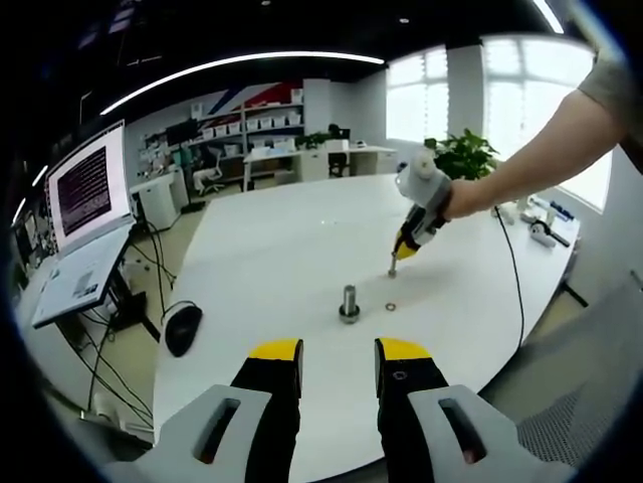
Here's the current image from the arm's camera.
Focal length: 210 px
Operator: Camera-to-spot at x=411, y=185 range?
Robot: 296 mm
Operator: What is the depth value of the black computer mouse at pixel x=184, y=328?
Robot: 282 mm
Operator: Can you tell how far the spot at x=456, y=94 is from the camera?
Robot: 2053 mm
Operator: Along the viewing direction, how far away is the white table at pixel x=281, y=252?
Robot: 539 mm
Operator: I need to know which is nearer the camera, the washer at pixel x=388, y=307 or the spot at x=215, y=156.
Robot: the washer at pixel x=388, y=307
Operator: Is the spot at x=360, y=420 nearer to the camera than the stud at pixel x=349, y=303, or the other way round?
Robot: the spot at x=360, y=420
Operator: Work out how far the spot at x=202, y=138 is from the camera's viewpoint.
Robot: 4010 mm
